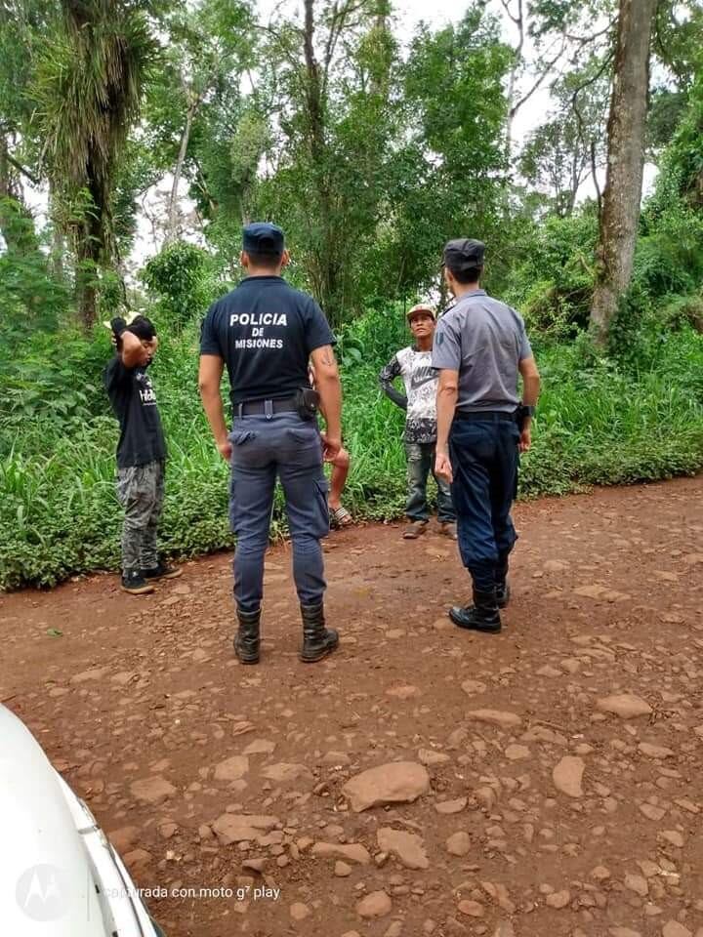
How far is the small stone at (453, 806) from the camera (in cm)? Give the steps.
Endpoints: (436, 810), (467, 803)
Physical size ≈ 10.5 cm
Size in pixels = √((467 - 436)² + (810 - 803)²) = 32 px
Focal length ≈ 680 px
Distance from the camera = focal length · physical size / size in pixels = 680 · 10.5 / 32 = 223.1 cm
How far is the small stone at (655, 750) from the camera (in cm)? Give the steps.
Endpoints: (637, 747), (674, 755)
Physical size ≈ 13.7 cm
Size in pixels = √((674 - 637)² + (755 - 747)²) = 38 px
Distance from the camera = focal length · physical size / size in pixels = 680 · 13.7 / 38 = 245.2 cm
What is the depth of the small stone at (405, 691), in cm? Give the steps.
Endpoints: (387, 695), (419, 690)
Physical size ≈ 13.9 cm
Size in pixels = √((419 - 387)² + (695 - 690)²) = 32 px
Distance from the camera = focal length · physical size / size in pixels = 680 · 13.9 / 32 = 295.4 cm
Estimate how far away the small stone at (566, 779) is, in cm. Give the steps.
Endpoints: (571, 755), (571, 797)
Physical size ≈ 14.6 cm
Size in pixels = 797 - 755 = 42 px
Distance from the camera = focal length · physical size / size in pixels = 680 · 14.6 / 42 = 236.4 cm
